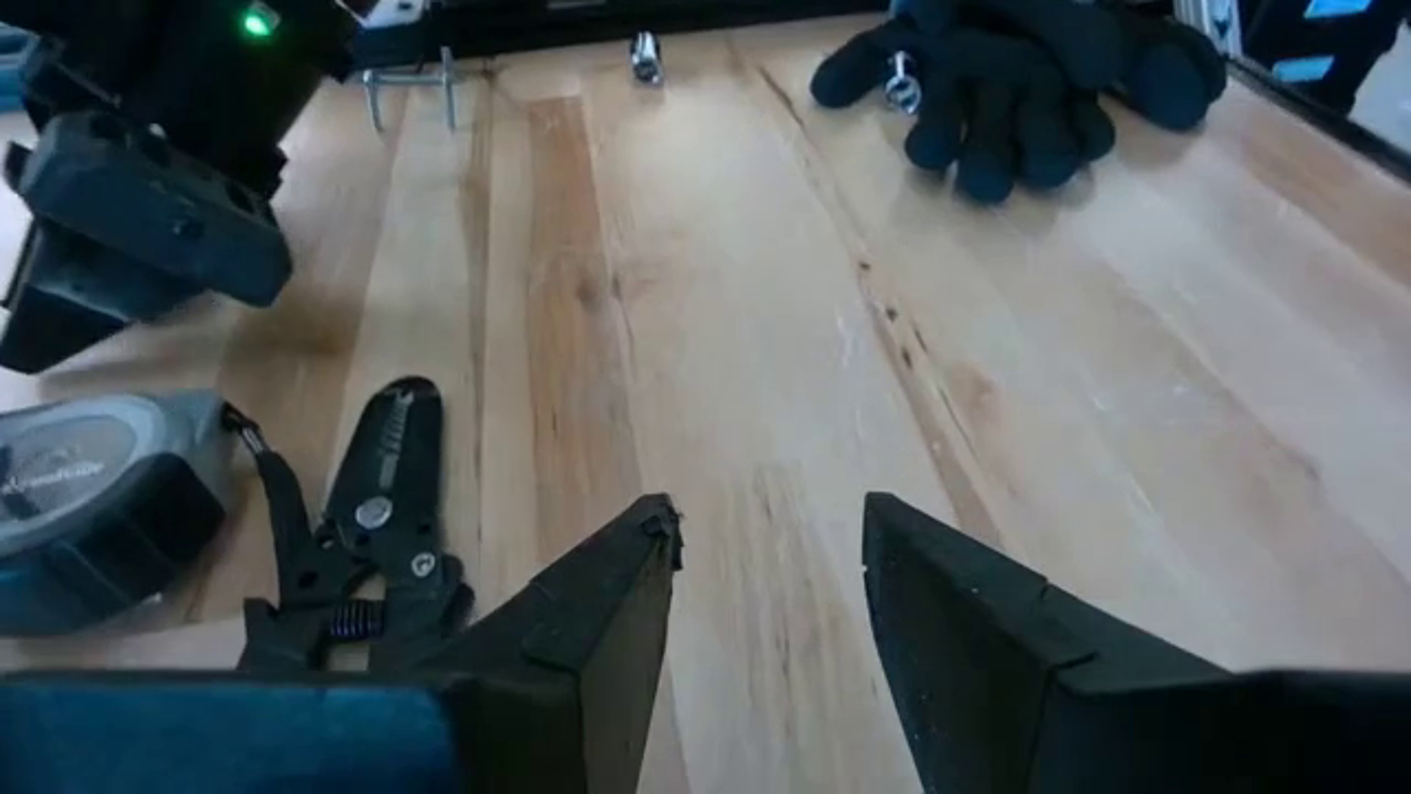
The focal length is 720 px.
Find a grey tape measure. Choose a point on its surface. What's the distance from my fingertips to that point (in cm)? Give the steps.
Where the fingertips would meet: pixel (776, 527), depth ~ 11.0 cm
Grey tape measure: pixel (89, 508), depth ~ 15.6 cm
Forward = object depth - fingertip depth = 15.6 - 11.0 = 4.6 cm
Right of the fingertips ~ -14.8 cm
Down from the fingertips ~ 0.4 cm
Distance = sqrt(forward**2 + right**2 + down**2) = sqrt(4.6**2 + (-14.8)**2 + 0.4**2) = 15.5 cm
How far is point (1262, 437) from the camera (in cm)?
19.9
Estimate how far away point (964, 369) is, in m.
0.221
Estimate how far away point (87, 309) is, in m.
0.211
